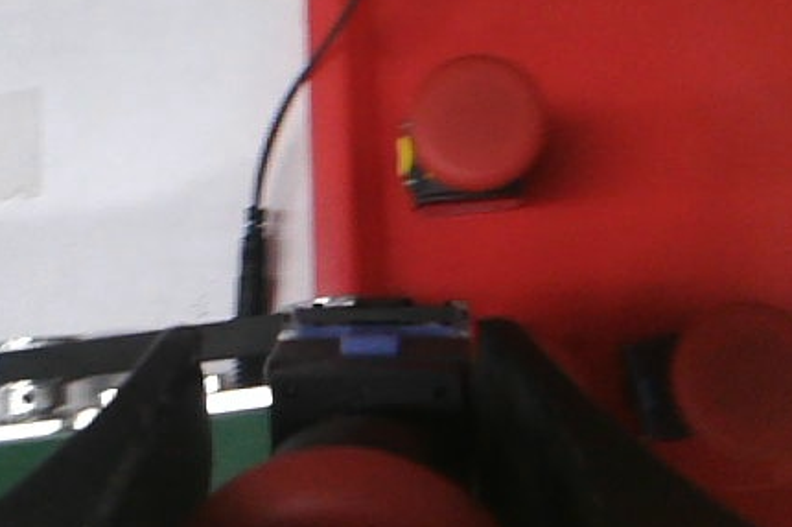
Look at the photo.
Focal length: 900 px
The red button located at x=479, y=126 is roughly 35 millimeters across.
The camera is separated from the red button located at x=479, y=126 by 247 millimeters.
